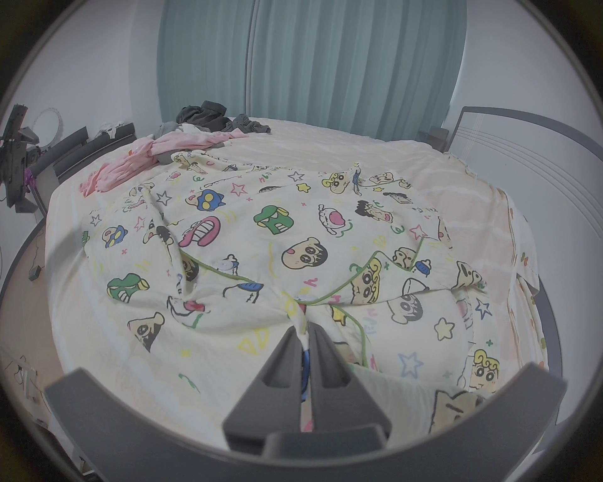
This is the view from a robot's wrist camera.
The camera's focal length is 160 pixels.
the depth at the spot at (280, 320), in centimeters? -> 9.2 centimetres
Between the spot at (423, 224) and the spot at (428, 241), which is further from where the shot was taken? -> The spot at (423, 224)
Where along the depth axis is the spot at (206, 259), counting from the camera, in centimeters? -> 14.4 centimetres
